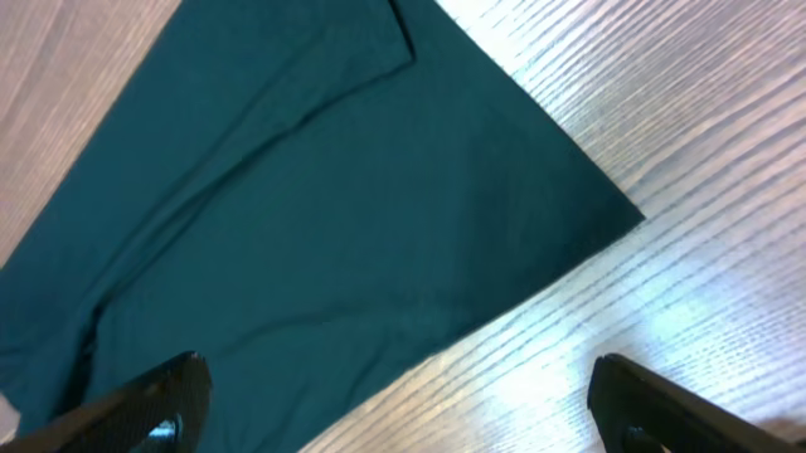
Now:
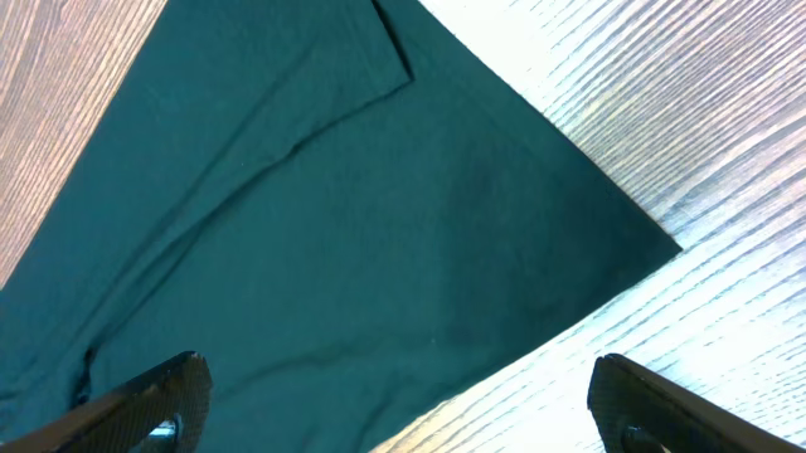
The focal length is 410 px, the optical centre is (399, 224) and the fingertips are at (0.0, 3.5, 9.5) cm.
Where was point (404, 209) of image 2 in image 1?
[402, 178]
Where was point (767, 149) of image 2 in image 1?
[720, 131]
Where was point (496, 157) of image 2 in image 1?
[487, 131]
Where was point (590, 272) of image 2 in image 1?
[566, 239]
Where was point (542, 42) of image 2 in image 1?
[528, 31]
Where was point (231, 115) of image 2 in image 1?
[248, 85]
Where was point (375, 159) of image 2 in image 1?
[379, 130]
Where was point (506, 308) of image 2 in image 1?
[490, 271]
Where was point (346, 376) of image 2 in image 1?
[341, 333]
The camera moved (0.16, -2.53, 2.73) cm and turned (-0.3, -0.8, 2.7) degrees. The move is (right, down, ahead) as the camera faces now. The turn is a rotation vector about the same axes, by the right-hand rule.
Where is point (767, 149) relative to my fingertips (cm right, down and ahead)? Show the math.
Same point in image 1: (720, 131)
Lens distortion: small
Corrected for the turn = (720, 131) rotated by (0.3, 0.8, -2.7) degrees = (725, 112)
Shift in x = 725 - 767 = -42 px
Pixels from centre = 725 - 399 = 326 px
Depth = (focal length * move right - pixels from centre * move ahead) / shift = (410 * 0.16 - 326 * 2.73) / (-42) = (65.6 - 889.98) / (-42) = -824.38 / (-42) = 19.6 cm
Right of the camera ≈ 17.8 cm
Down from the camera ≈ -3.7 cm
Offset = (right, down, depth) - fingertips = (17.8, -3.7, 19.6) - (0.0, 3.5, 9.5) = (17.8, -7.2, 10.1) cm
Between the fingers? no
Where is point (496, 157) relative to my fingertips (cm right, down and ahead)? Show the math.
Same point in image 1: (487, 131)
Lens distortion: small
Corrected for the turn = (487, 131) rotated by (0.3, 0.8, -2.7) degrees = (489, 124)
Shift in y = 124 - 157 = -33 px
Pixels from centre = 124 - 224 = -100 px
Depth = (focal length * move down - pixels from centre * move ahead) / shift = (410 * (-2.53) - (-100) * 2.73) / (-33) = (-1037.3 - (-273)) / (-33) = -764.3 / (-33) = 23.2 cm
Right of the camera = (x - centre x) * depth / focal length = (496 - 399) * 23.2 / 410 = 5.5 cm
Down from the camera = (y - centre y) * depth / focal length = (157 - 224) * 23.2 / 410 = -3.8 cm
Offset = (right, down, depth) - fingertips = (5.5, -3.8, 23.2) - (0.0, 3.5, 9.5) = (5.5, -7.3, 13.7) cm
Between the fingers? no
